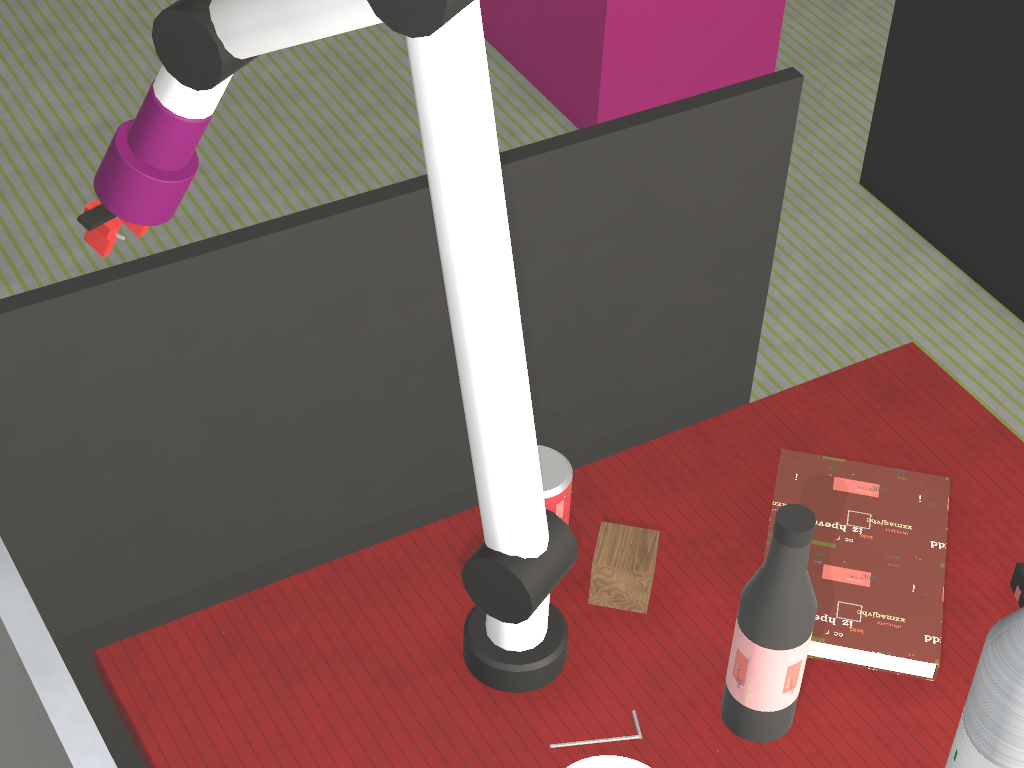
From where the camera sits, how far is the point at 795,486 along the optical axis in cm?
172.4

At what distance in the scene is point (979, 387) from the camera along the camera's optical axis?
3114mm

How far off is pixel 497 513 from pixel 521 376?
0.125 m

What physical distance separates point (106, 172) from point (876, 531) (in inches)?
29.24

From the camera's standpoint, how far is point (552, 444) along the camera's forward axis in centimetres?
212.6

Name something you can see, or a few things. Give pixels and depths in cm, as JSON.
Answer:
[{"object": "bottle", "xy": [772, 634], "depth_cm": 144.2}, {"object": "book", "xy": [871, 560], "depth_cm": 165.7}]

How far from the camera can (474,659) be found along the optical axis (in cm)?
155.0

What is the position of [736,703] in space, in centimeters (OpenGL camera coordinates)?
(18.1, -25.8, -151.3)

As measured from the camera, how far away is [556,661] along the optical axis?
5.086 ft

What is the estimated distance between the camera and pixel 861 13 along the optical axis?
4019 mm

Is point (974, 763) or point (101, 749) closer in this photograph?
point (101, 749)

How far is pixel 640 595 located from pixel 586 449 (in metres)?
0.559

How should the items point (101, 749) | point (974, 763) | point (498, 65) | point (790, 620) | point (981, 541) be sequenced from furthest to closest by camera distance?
point (498, 65) → point (981, 541) → point (790, 620) → point (974, 763) → point (101, 749)

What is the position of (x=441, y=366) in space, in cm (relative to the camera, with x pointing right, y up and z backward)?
(-7.3, 1.8, -195.2)

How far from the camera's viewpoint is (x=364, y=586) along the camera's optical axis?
1.640 metres

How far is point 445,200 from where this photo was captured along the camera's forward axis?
1289mm

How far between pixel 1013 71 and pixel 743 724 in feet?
6.071

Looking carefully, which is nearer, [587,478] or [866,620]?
[866,620]
